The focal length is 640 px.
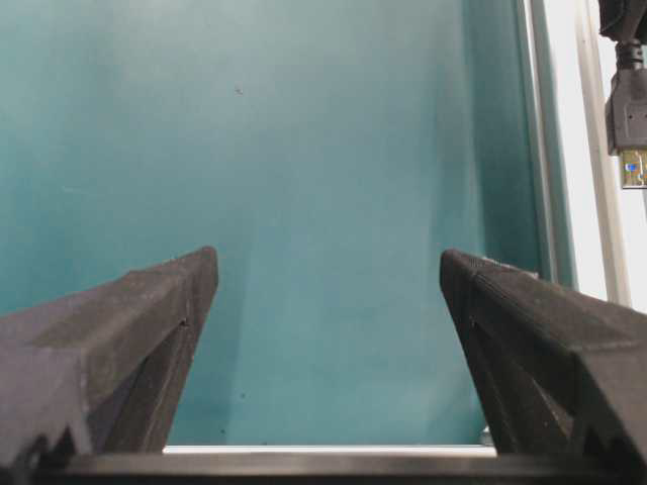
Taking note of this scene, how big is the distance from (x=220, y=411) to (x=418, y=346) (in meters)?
0.08

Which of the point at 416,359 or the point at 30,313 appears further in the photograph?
the point at 416,359

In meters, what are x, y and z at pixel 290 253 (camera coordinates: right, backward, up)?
(-0.008, -0.246, -0.006)

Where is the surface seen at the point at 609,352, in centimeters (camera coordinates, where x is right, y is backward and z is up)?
(4.3, -9.3, -1.7)

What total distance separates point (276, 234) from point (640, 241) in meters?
0.14

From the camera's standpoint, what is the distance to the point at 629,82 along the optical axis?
22.3 cm

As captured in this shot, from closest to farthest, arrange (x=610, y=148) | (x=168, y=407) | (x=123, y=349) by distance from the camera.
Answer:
(x=123, y=349), (x=168, y=407), (x=610, y=148)

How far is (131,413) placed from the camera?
127 mm

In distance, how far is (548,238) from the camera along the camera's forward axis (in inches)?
9.61

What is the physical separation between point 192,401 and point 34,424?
0.14 metres

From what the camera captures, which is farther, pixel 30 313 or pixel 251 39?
pixel 251 39

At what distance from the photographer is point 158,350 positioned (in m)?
0.14

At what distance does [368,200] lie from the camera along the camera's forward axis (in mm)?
254

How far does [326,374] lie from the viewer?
234 millimetres

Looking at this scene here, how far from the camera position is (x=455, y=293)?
154mm

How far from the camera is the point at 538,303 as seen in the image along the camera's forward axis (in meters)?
0.12

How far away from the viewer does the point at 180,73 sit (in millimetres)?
265

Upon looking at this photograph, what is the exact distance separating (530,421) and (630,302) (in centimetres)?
12.2

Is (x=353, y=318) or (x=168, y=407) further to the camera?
(x=353, y=318)

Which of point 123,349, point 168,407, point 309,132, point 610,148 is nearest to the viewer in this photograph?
point 123,349

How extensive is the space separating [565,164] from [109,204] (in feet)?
0.57

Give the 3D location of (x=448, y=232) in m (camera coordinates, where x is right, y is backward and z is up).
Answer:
(0.053, -0.252, 0.002)

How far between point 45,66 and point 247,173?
0.312 ft
